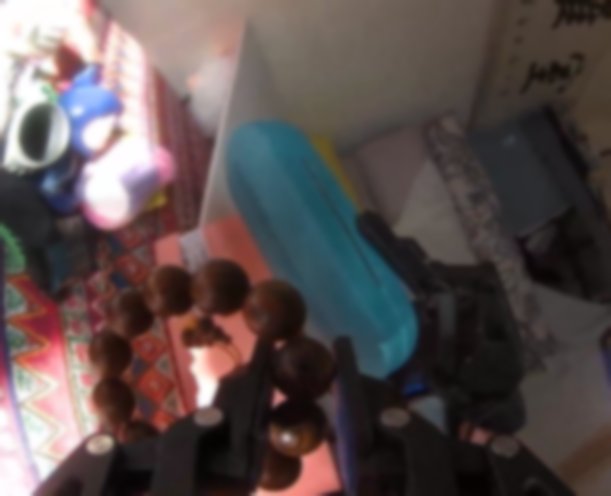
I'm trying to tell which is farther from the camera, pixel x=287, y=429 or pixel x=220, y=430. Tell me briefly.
Pixel x=287, y=429 is more distant.
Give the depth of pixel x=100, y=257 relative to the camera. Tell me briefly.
I'd say 228 mm.
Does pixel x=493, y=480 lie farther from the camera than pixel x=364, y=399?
no
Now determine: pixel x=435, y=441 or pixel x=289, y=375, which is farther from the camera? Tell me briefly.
Looks like pixel x=289, y=375.
